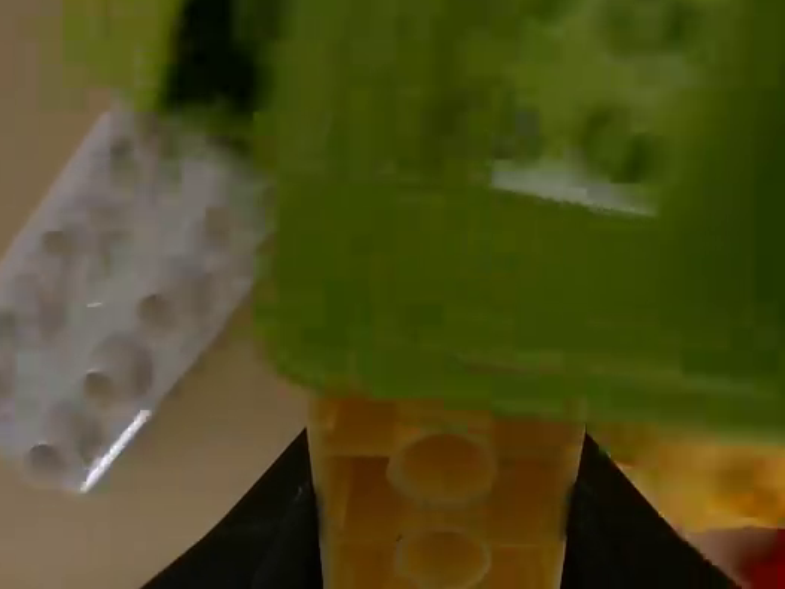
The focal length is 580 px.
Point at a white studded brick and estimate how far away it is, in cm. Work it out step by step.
Pixel: (107, 306)
Edges: (14, 241), (191, 364)
Apparent size = sqrt((191 - 14)^2 + (364 - 241)^2) = 216 px
True size ≈ 3.5 cm
Distance = focal length * true size / apparent size = 580 * 3.5 / 216 = 9.4 cm
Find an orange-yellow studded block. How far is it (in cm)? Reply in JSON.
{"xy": [441, 488], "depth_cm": 7.2}
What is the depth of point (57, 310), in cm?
9.8
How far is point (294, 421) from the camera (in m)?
0.113
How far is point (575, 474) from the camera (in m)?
0.071
